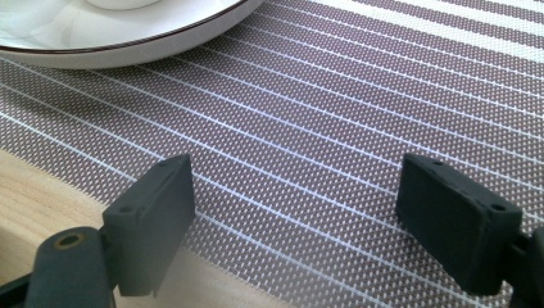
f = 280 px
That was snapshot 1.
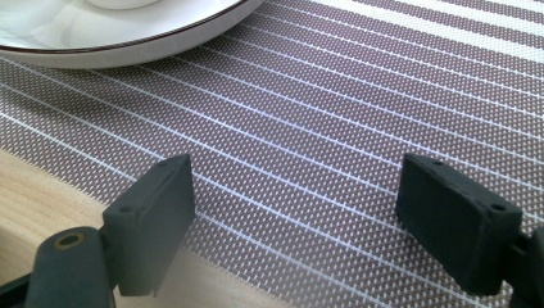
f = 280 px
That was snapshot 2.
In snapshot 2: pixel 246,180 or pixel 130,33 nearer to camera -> pixel 246,180
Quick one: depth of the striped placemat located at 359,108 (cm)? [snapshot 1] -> 12.7 cm
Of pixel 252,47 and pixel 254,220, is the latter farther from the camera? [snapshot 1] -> no
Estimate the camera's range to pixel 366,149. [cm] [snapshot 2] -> 11.6 cm
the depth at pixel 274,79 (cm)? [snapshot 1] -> 13.6 cm
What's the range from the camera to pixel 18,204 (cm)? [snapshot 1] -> 10.5 cm
